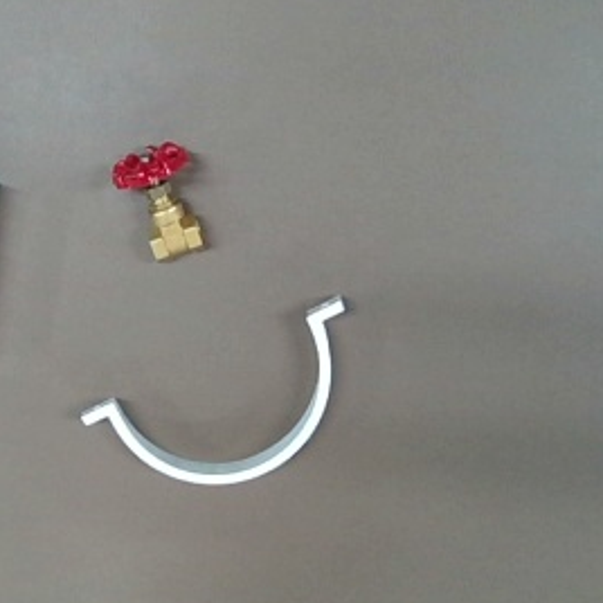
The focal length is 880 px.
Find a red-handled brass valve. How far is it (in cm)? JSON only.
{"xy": [147, 172], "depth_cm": 56.1}
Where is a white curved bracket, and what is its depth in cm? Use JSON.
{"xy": [257, 464], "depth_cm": 61.9}
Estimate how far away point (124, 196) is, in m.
0.608
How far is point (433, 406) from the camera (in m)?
0.619
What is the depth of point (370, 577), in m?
0.649
